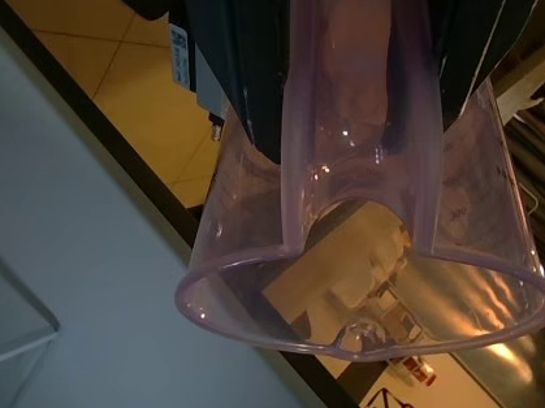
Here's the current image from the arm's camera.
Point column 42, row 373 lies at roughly 38.0 cm from the camera.
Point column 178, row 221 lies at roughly 32.0 cm from the camera.
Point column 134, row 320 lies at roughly 32.8 cm from the camera.
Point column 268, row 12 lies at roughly 6.8 cm from the camera.
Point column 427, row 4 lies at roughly 7.4 cm from the camera.
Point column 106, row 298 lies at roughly 33.8 cm from the camera.
